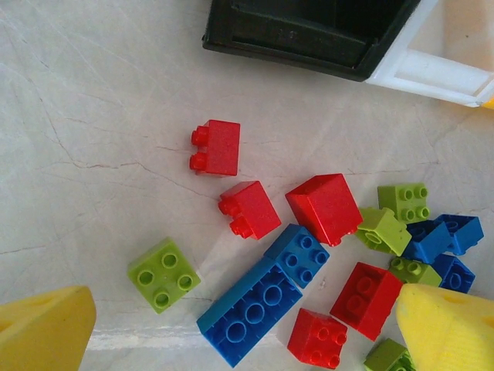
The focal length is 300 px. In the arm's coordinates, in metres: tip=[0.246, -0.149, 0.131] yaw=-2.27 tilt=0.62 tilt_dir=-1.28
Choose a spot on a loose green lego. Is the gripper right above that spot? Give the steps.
Loose green lego: pixel (163, 274)
Spot straight below the gripper: (185, 253)
Offset right in the image ~ -0.013 m
Offset up in the image ~ -0.011 m
Image right, in the arm's axes = (cos(yaw), sin(yaw)) = (cos(-2.27), sin(-2.27)) = (-0.644, -0.765)
Image up, in the arm's axes = (-sin(yaw), cos(yaw)) = (0.765, -0.644)
Move = offset right * image right + offset up * image up = -0.013 * (-0.644, -0.765) + (-0.011) * (0.765, -0.644) = (0.000, 0.017) m
New position = tip + move = (0.246, -0.149) + (0.000, 0.017) = (0.246, -0.132) m
Distance to move = sqrt(0.000**2 + 0.017**2) = 0.017 m
Lined up (within 0.02 m)? 0.017 < 0.02, so yes
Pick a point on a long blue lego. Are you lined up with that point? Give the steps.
Long blue lego: pixel (251, 309)
Spot straight below the gripper: (185, 253)
Offset right in the image ~ 0.043 m
Offset up in the image ~ -0.039 m
Image right, in the arm's axes = (cos(yaw), sin(yaw)) = (cos(-2.27), sin(-2.27)) = (-0.644, -0.765)
Image up, in the arm's axes = (-sin(yaw), cos(yaw)) = (0.765, -0.644)
Move = offset right * image right + offset up * image up = 0.043 * (-0.644, -0.765) + (-0.039) * (0.765, -0.644) = (-0.058, -0.008) m
New position = tip + move = (0.246, -0.149) + (-0.058, -0.008) = (0.188, -0.157) m
Distance to move = sqrt((-0.058)**2 + (-0.008)**2) = 0.059 m
Lined up (within 0.02 m)? 0.059 >= 0.02, so no
